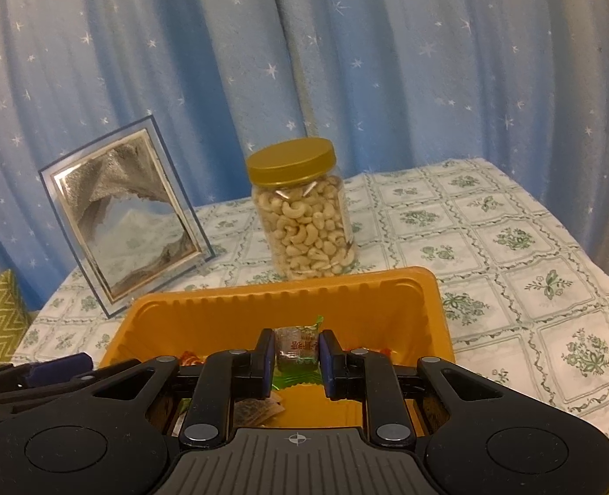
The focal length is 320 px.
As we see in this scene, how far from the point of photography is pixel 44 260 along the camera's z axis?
2.747 ft

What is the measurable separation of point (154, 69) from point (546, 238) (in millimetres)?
703

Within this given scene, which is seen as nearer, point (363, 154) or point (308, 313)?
point (308, 313)

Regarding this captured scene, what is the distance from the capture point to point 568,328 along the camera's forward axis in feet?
0.70

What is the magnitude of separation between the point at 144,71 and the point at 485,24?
2.245 ft

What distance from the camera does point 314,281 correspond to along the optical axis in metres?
0.25

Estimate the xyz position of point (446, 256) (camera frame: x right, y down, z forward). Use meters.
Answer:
(0.158, 0.009, 0.343)

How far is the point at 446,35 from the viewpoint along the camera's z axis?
44.6cm

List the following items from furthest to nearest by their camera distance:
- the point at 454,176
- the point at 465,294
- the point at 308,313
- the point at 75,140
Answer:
the point at 75,140 → the point at 454,176 → the point at 465,294 → the point at 308,313

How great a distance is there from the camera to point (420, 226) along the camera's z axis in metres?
0.40

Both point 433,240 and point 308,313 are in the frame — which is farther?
point 433,240

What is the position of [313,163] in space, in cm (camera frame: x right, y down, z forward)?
(0.9, -7.9, 30.5)

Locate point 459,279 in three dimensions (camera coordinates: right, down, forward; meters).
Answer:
(0.158, 0.032, 0.307)

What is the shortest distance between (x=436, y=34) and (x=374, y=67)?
0.457 feet

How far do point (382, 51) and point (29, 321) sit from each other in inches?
45.34

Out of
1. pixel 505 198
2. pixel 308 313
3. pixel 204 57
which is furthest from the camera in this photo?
pixel 204 57

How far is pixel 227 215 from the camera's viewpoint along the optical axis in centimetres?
57.6

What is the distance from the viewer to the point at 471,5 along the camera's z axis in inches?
17.26

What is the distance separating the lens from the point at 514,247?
12.62 inches

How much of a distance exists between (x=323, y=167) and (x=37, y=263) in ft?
3.49

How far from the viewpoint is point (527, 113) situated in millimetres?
557

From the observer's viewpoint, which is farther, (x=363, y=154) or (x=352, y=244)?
(x=363, y=154)

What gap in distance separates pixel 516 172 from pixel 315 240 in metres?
0.60
